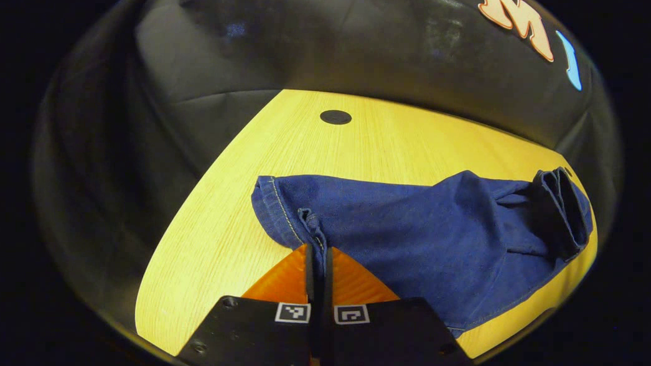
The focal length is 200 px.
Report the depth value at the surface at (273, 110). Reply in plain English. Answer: I'd estimate 34.4 centimetres.
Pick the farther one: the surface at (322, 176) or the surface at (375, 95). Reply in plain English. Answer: The surface at (375, 95) is the more distant one.
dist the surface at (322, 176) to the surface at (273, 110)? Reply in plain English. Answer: About 22.9 centimetres, straight-line.
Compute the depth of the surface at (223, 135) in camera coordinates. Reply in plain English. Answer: Around 49.0 centimetres.
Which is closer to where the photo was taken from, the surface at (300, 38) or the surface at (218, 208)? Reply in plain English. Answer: Going with the surface at (218, 208).
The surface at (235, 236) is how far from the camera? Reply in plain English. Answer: The camera is 15.6 centimetres from the surface at (235, 236).
